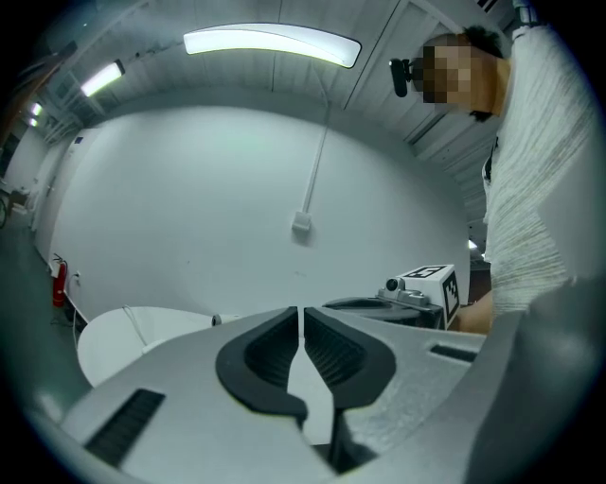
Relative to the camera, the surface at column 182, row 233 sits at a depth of 25.0 inches.
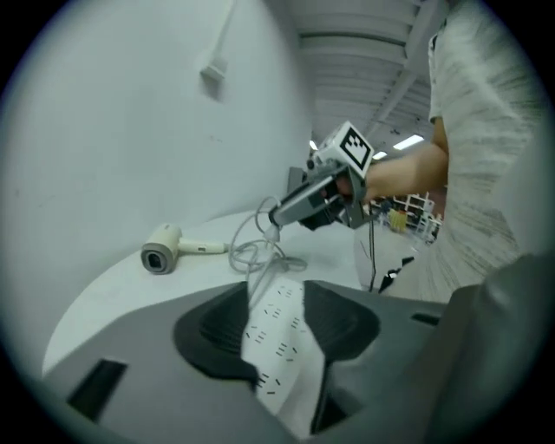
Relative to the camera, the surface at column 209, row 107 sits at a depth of 13.6 inches.
